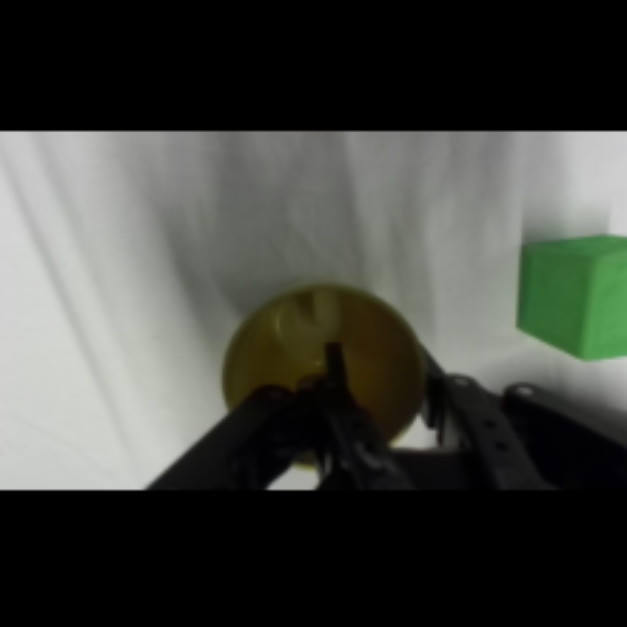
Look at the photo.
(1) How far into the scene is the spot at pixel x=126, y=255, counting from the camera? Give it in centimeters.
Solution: 19.0 centimeters
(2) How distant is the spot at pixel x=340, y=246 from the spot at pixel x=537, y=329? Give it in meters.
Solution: 0.127 meters
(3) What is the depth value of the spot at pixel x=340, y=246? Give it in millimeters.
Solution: 199 millimeters
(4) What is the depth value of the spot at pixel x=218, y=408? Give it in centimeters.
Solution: 22.1 centimeters
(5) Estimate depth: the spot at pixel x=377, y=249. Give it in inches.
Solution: 7.9 inches
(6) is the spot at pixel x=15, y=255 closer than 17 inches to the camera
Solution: yes
